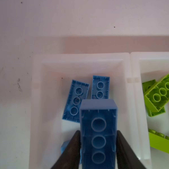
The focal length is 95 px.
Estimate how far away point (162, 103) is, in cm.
16.2
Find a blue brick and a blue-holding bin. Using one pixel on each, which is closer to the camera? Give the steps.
Blue brick: pixel (98, 116), depth ≈ 7.8 cm
Blue-holding bin: pixel (80, 56), depth ≈ 12.0 cm
Compare the depths: 7.8 < 12.0
Closer to the camera: blue brick
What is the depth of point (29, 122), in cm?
17.2
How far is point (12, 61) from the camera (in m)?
0.184
